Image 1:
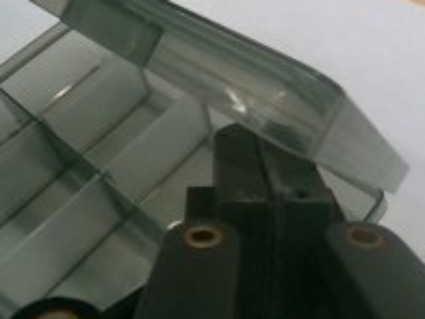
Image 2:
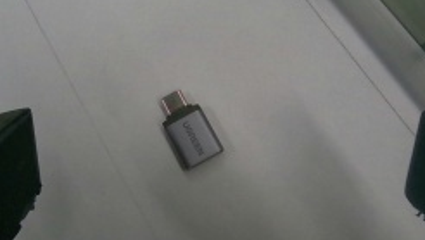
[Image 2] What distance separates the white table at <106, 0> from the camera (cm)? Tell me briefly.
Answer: About 14.5 cm from the camera.
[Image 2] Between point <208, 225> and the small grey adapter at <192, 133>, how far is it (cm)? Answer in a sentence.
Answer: I get 3.1 cm.
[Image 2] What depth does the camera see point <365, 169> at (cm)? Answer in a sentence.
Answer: I'd estimate 13.0 cm.
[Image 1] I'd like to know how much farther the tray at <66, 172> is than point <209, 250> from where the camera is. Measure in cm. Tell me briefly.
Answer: Around 18.5 cm, I think.
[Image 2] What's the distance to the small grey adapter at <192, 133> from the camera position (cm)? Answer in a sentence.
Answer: It's 12.7 cm away.
